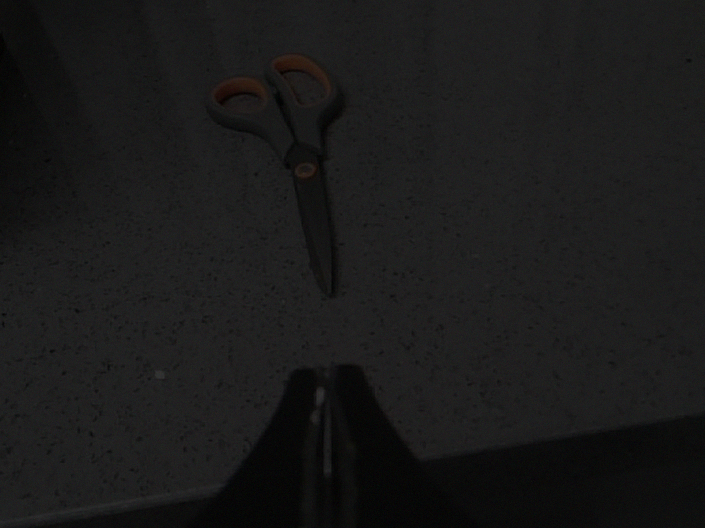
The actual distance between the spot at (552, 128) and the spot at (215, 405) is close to 229 mm.
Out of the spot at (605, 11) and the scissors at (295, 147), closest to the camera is the scissors at (295, 147).
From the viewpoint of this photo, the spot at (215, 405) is 260 mm away.
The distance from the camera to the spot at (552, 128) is 361 mm.
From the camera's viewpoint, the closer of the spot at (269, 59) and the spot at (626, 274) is the spot at (626, 274).
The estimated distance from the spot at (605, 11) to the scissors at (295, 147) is 239 mm.
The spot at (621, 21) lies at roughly 432 mm from the camera.
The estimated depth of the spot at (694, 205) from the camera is 313 mm.
